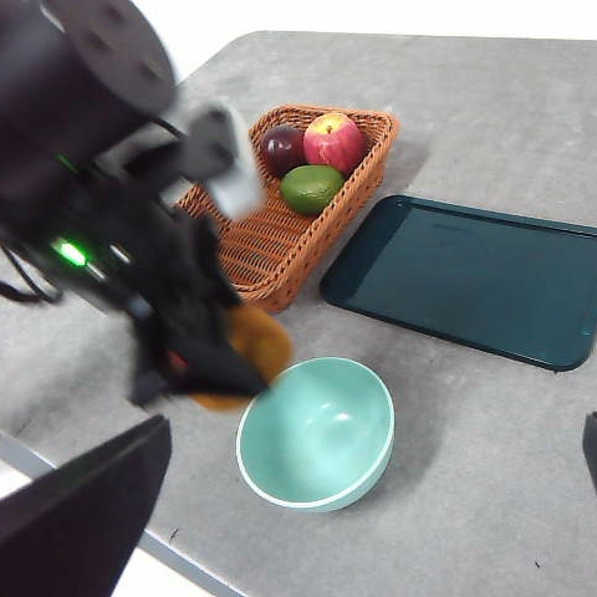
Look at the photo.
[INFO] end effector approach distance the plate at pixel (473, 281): 15.7 inches
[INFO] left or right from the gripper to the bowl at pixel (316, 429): left
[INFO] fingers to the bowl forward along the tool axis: 11.4 inches
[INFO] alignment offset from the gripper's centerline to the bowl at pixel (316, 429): 2.0 inches left, 7.8 inches down
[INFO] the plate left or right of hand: right
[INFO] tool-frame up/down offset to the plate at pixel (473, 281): 4.2 inches down
